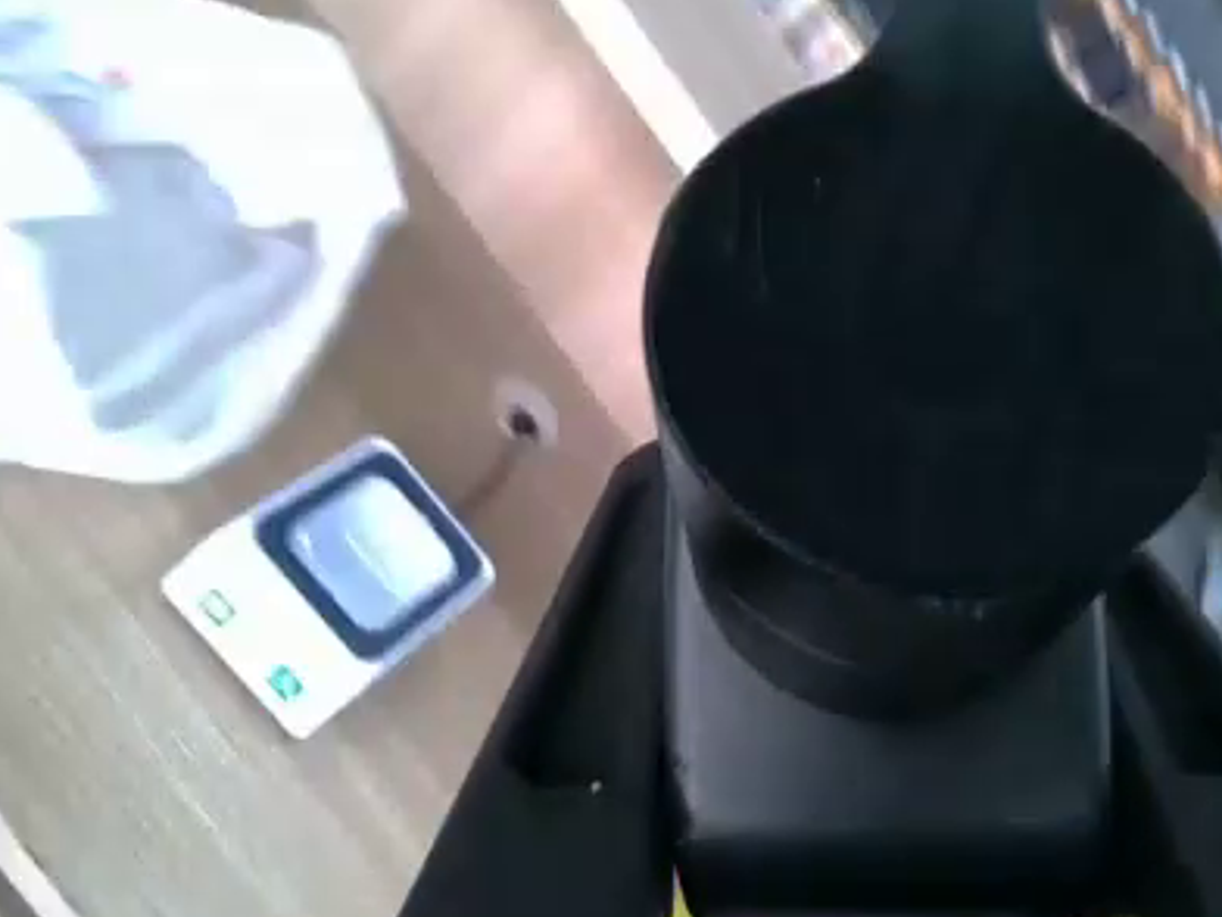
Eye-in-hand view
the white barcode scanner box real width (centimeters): 12
